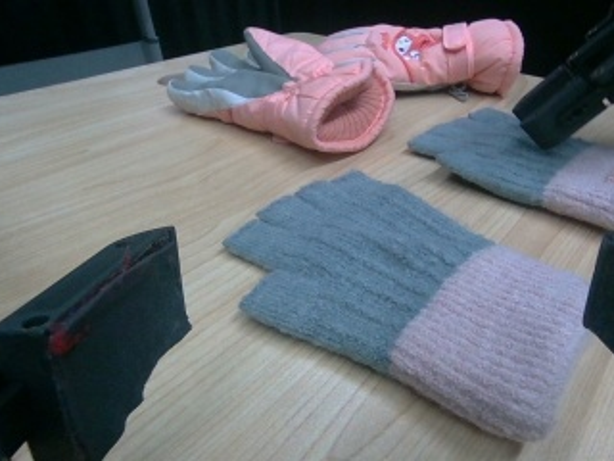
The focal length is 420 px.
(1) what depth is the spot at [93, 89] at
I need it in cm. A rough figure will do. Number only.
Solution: 44
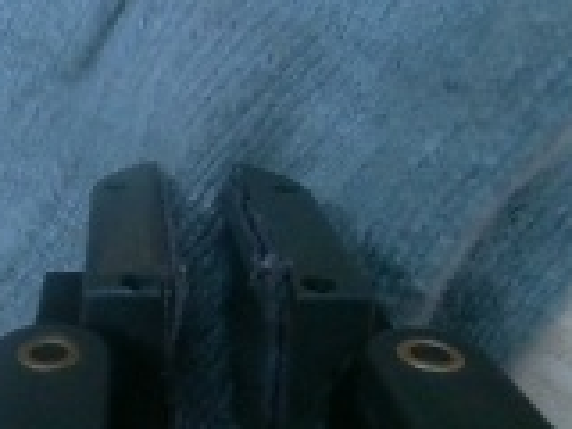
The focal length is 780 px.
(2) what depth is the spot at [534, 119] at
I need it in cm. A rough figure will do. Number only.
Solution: 11
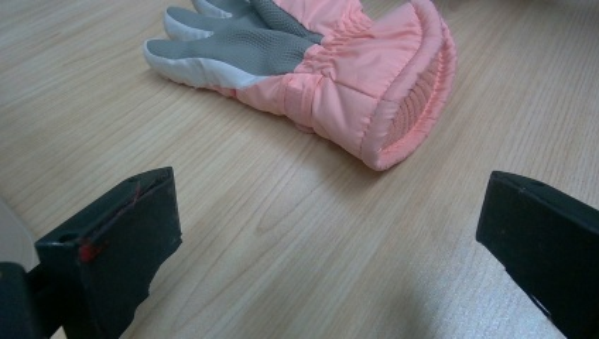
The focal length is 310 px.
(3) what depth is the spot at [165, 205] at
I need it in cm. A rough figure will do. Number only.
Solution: 8
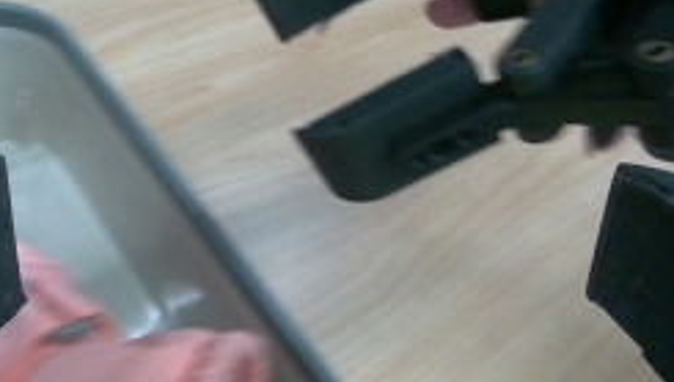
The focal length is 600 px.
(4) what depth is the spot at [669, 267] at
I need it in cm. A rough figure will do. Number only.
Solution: 8
